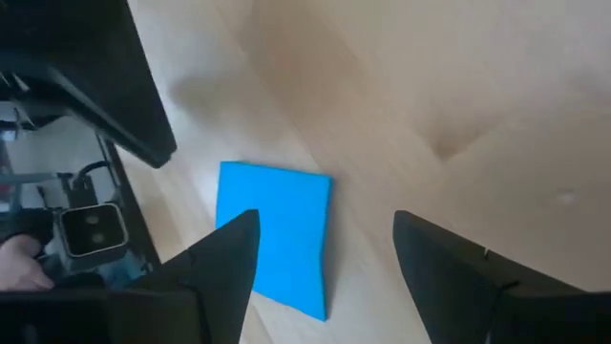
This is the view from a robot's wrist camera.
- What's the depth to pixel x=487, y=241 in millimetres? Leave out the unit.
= 105
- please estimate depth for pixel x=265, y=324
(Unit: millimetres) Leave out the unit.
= 181
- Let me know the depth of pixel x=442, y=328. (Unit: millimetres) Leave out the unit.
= 76
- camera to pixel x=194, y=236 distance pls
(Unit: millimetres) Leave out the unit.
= 224
